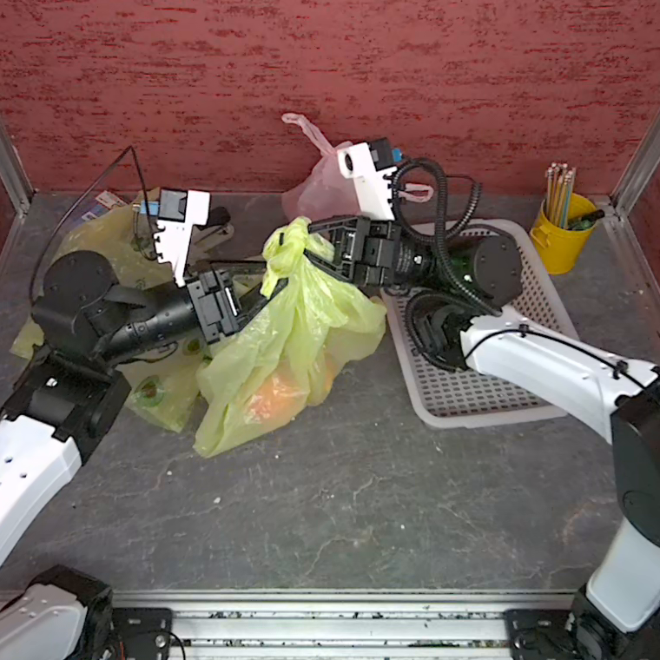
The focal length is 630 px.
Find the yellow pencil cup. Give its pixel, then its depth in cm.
(564, 250), 107.1 cm
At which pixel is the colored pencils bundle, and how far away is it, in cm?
(560, 177), 102.4 cm
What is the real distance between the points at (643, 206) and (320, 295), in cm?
90.1
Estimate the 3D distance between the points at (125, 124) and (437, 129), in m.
0.563
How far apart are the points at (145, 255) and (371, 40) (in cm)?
58.3
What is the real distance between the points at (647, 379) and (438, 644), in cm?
47.0
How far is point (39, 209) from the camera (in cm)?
120.8
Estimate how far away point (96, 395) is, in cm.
53.3
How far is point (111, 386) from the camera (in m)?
0.545
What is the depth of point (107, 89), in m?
1.080
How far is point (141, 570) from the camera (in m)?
0.812
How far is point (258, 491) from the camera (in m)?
0.874
